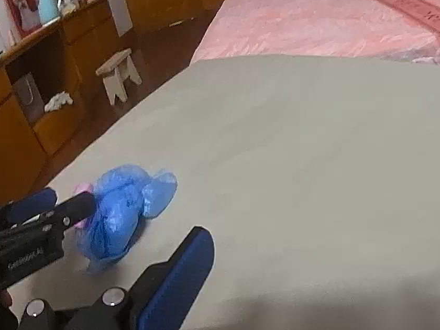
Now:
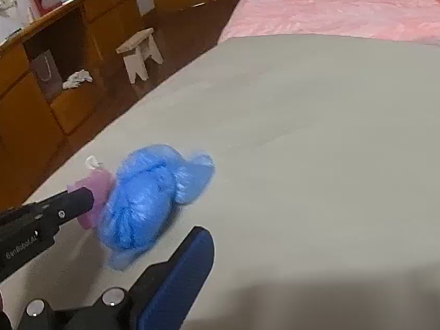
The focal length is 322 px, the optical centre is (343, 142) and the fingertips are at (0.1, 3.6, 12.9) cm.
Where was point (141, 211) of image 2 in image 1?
[112, 224]
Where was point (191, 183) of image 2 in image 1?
[156, 198]
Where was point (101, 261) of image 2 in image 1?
[82, 269]
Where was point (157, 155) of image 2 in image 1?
[126, 174]
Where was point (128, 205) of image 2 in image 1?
[101, 219]
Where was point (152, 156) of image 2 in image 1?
[122, 175]
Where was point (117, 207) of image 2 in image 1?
[93, 221]
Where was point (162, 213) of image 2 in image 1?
[131, 226]
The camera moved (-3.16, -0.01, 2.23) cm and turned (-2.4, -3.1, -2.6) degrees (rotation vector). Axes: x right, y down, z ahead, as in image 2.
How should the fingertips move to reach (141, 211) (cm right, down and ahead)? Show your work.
In image 1: (112, 224)
Lens distortion: too large to triangulate
Estimated depth ≈ 18.9 cm
Right of the camera ≈ -14.1 cm
Down from the camera ≈ 4.8 cm
Offset = (right, down, depth) - fingertips = (-14.1, 4.8, 18.9) - (0.1, 3.6, 12.9) = (-14.2, 1.2, 6.0) cm
Between the fingers? no
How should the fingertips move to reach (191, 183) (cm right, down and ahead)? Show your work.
In image 1: (156, 198)
Lens distortion: too large to triangulate
Estimated depth ≈ 23.8 cm
Right of the camera ≈ -12.2 cm
Down from the camera ≈ 3.3 cm
Offset = (right, down, depth) - fingertips = (-12.2, 3.3, 23.8) - (0.1, 3.6, 12.9) = (-12.3, -0.3, 10.9) cm
Between the fingers? no
